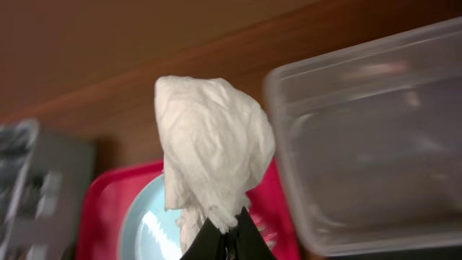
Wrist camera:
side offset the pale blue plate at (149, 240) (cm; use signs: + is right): -10.7
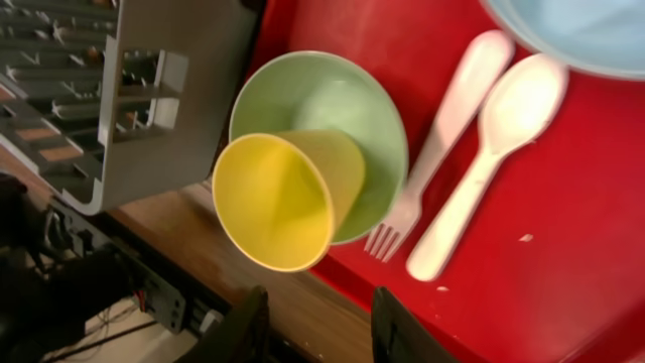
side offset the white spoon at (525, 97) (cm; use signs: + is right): +11.0
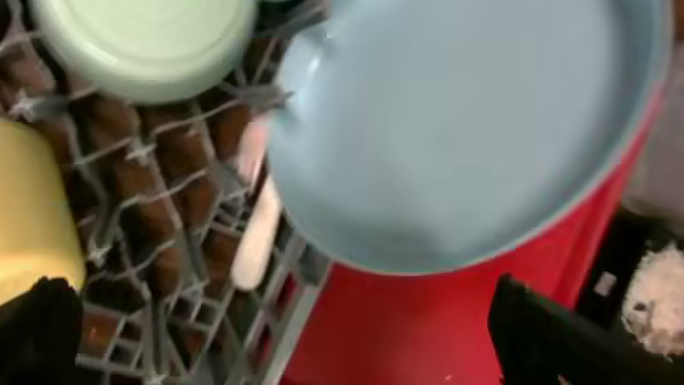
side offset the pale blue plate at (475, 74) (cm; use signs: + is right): +9.0
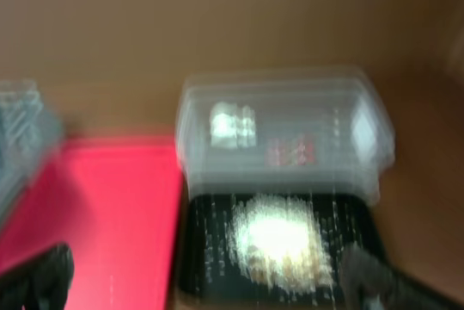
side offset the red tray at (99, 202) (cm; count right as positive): -19.4
